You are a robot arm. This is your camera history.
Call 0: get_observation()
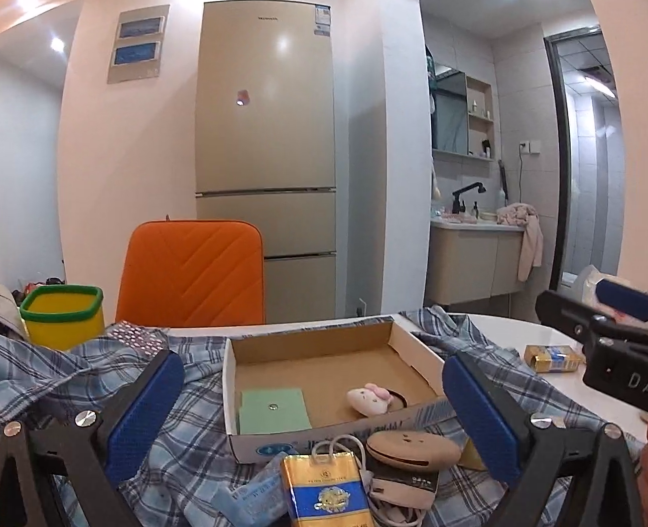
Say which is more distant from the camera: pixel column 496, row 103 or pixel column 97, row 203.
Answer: pixel column 496, row 103
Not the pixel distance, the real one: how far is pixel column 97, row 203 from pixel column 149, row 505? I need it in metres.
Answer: 1.67
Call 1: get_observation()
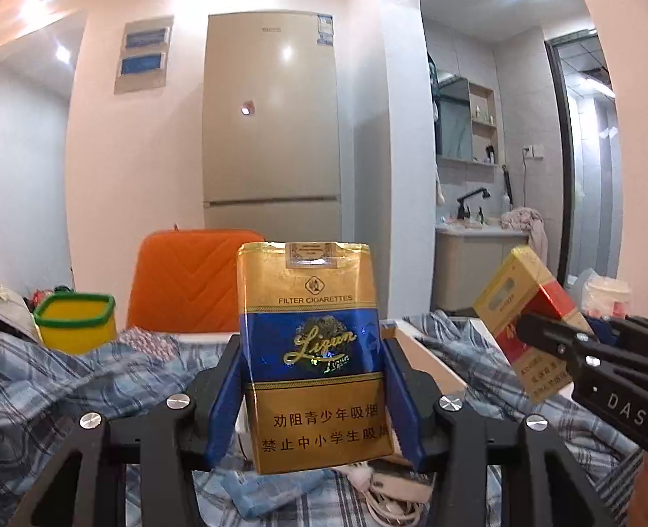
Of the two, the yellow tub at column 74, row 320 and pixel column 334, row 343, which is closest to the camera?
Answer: pixel column 334, row 343
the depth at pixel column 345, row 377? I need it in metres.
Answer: 0.10
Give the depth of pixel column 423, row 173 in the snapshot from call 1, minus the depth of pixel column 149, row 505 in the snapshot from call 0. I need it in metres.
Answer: 1.17
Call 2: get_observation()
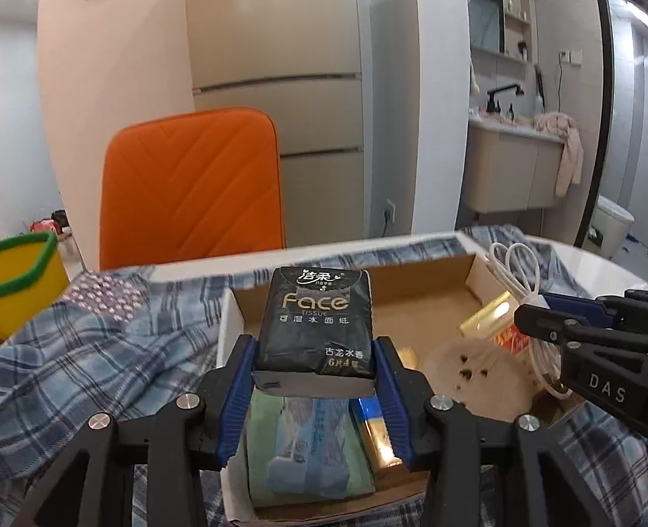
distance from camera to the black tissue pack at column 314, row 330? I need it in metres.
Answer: 0.12
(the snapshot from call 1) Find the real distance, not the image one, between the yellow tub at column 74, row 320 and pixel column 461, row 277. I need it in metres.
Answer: 1.58
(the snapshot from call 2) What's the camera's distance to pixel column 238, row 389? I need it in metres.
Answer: 0.09
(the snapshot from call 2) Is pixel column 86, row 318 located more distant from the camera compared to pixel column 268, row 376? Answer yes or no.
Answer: Yes
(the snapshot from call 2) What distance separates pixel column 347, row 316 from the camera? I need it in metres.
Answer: 0.13
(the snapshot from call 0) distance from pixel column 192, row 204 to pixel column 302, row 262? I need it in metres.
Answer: 0.73
